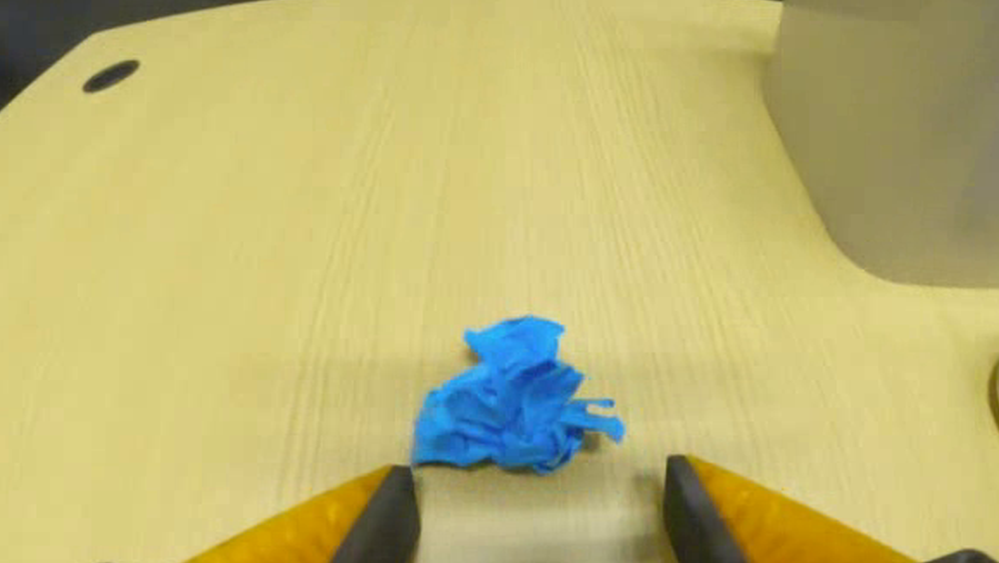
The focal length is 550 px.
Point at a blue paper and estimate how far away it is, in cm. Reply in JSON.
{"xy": [499, 415], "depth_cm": 15.5}
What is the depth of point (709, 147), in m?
0.28
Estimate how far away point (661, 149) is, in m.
0.27
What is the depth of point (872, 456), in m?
0.15
